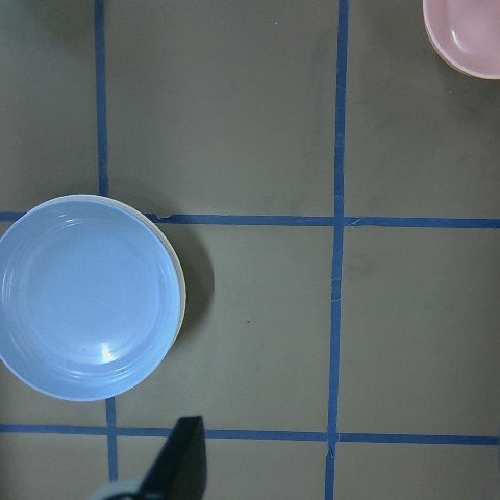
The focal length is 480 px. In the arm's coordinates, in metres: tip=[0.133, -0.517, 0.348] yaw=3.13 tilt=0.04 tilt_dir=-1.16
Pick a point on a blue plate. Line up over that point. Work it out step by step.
Blue plate: pixel (83, 281)
Where the gripper would land: (332, 281)
Offset right in the image ≈ -0.264 m
Offset up in the image ≈ 0.005 m
Image right, in the arm's axes = (cos(yaw), sin(yaw)) = (cos(3.13), sin(3.13)) = (-1.000, 0.012)
Image up, in the arm's axes = (-sin(yaw), cos(yaw)) = (-0.012, -1.000)
Move = offset right * image right + offset up * image up = -0.264 * (-1.000, 0.012) + 0.005 * (-0.012, -1.000) = (0.264, -0.008) m
New position = tip + move = (0.133, -0.517) + (0.264, -0.008) = (0.397, -0.525) m
Length of the move = sqrt(0.264^2 + (-0.008)^2) = 0.264 m
Lined up before moving (within 0.02 m)? 0.264 >= 0.02, so no
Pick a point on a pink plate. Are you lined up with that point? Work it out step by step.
Pink plate: pixel (491, 39)
Where the gripper would land: (332, 281)
Offset right in the image ≈ 0.159 m
Offset up in the image ≈ 0.237 m
Image right, in the arm's axes = (cos(yaw), sin(yaw)) = (cos(3.13), sin(3.13)) = (-1.000, 0.012)
Image up, in the arm's axes = (-sin(yaw), cos(yaw)) = (-0.012, -1.000)
Move = offset right * image right + offset up * image up = 0.159 * (-1.000, 0.012) + 0.237 * (-0.012, -1.000) = (-0.162, -0.235) m
New position = tip + move = (0.133, -0.517) + (-0.162, -0.235) = (-0.029, -0.752) m
Length of the move = sqrt((-0.162)^2 + (-0.235)^2) = 0.285 m
Lined up (within 0.02 m)? 0.285 >= 0.02, so no
